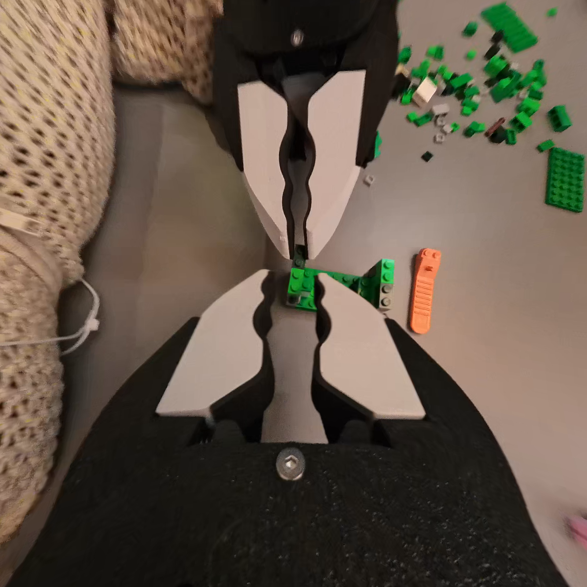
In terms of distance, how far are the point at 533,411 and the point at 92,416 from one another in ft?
1.10

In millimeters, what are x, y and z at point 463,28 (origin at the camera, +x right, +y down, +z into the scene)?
(191, -297, 276)

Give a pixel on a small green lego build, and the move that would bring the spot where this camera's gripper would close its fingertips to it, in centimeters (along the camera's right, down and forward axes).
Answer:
(298,281), offset (0.3, 0.2, 0.6)

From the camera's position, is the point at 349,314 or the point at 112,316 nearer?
the point at 349,314

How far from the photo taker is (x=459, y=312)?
0.21 m

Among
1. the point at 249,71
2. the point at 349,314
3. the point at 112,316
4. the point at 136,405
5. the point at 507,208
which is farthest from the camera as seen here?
the point at 507,208

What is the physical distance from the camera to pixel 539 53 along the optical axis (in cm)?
27.4

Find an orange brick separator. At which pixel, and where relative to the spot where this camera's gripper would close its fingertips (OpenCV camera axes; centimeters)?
(424,292), offset (10.9, 0.9, 6.3)

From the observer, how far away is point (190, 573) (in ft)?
0.12

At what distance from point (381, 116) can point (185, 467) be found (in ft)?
0.50

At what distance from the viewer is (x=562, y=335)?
0.686 ft

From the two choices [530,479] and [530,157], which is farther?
[530,157]

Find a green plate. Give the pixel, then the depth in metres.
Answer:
(567, 178), 0.239 metres

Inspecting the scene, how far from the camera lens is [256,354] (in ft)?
0.26

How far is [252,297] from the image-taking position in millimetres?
104

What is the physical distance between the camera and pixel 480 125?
24.8 centimetres

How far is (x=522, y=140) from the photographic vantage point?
25.0 cm

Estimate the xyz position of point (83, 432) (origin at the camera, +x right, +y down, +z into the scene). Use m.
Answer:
(-0.152, 0.100, 0.178)

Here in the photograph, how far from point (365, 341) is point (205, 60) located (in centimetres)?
25.7

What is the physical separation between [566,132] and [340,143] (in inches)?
11.91
